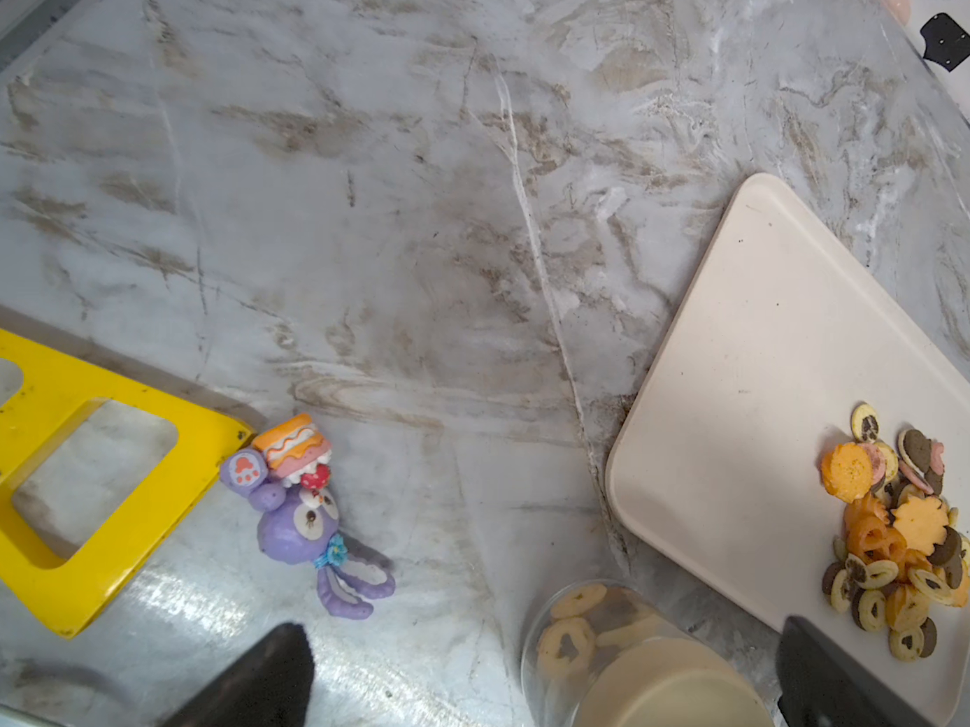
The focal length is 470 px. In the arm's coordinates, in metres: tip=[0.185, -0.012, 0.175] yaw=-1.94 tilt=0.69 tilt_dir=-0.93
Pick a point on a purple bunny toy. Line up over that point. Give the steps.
Purple bunny toy: at (300, 523)
Spot straight below the gripper: (420, 511)
Error right in the image ≈ -0.054 m
Error up in the image ≈ 0.004 m
Image right, in the arm's axes = (cos(yaw), sin(yaw)) = (cos(-1.94), sin(-1.94)) = (-0.361, -0.933)
Image up, in the arm's axes = (-sin(yaw), cos(yaw)) = (0.933, -0.361)
Move = error right · image right + error up · image up = -0.054 · (-0.361, -0.933) + 0.004 · (0.933, -0.361) = (0.023, 0.049) m
New position = tip + move = (0.185, -0.012) + (0.023, 0.049) = (0.208, 0.037) m
Distance to move = √(0.023² + 0.049²) = 0.054 m
Lined up already (within 0.02 m)? 0.054 ≥ 0.02, so no
